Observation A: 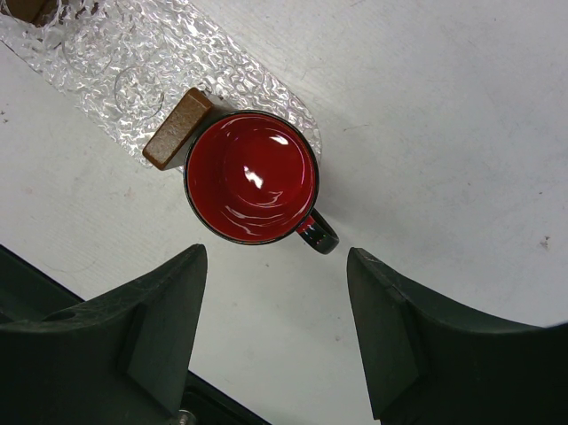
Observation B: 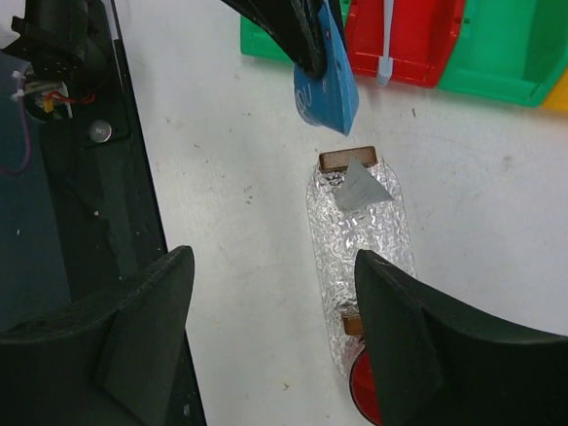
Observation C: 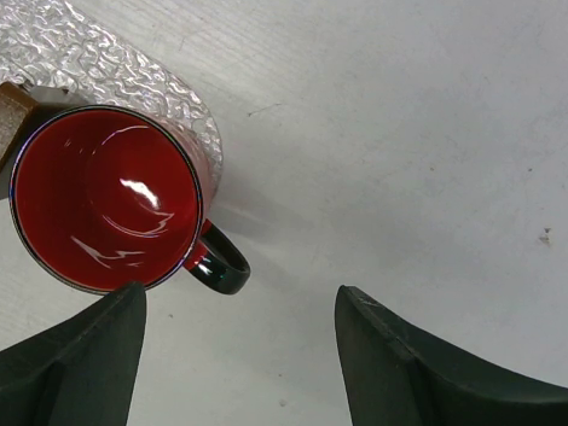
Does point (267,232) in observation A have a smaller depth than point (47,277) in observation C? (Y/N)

Y.

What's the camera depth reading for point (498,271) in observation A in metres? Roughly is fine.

0.32 meters.

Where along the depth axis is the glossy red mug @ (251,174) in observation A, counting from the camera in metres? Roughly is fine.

0.31 meters.

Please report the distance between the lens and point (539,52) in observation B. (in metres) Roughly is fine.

0.45 meters.

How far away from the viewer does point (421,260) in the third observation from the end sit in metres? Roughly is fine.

0.32 meters.

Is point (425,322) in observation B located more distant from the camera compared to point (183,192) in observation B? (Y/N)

N.

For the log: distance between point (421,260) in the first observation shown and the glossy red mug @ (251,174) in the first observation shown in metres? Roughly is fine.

0.18 meters.

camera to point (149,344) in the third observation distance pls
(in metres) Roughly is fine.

0.32 meters.

